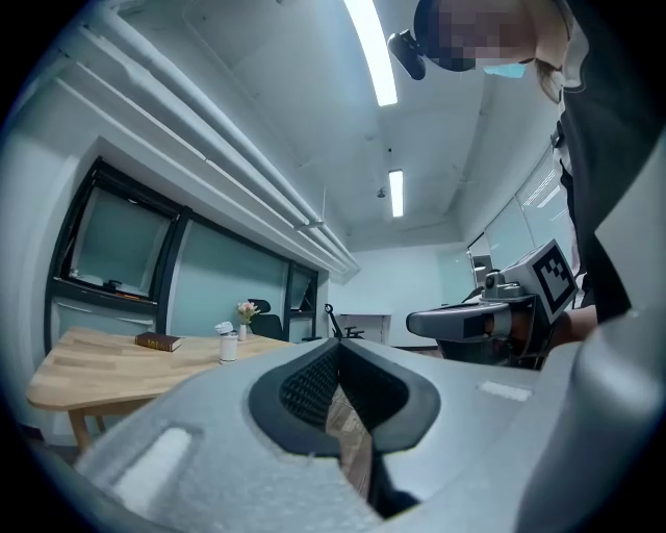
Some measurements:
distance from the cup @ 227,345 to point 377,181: 3.20 m
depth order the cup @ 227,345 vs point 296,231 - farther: point 296,231
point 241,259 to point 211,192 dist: 0.89 m
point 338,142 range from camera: 2.01 m
